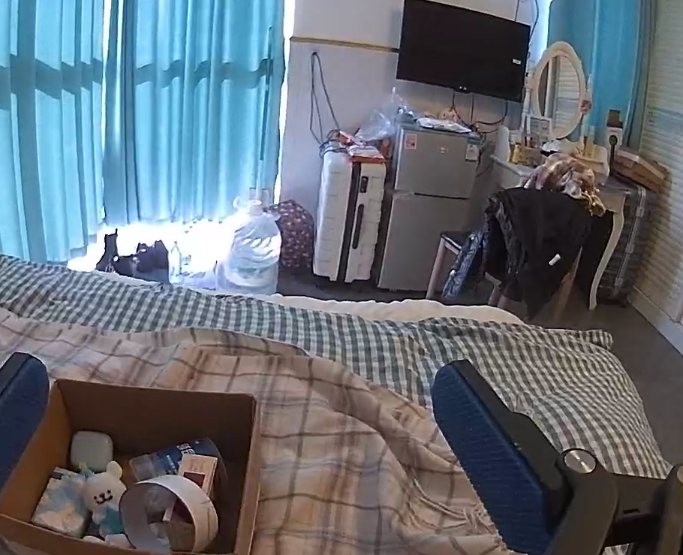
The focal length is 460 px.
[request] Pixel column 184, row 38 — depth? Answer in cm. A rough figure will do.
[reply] 209 centimetres
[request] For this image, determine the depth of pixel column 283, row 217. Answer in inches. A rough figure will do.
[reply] 86 inches
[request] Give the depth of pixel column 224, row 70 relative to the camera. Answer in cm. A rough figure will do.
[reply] 221 centimetres
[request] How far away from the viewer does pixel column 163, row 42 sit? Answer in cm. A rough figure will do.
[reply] 208 centimetres
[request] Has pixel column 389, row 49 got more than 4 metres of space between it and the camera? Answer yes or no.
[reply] No
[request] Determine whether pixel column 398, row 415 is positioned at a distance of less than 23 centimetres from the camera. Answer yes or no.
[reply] No
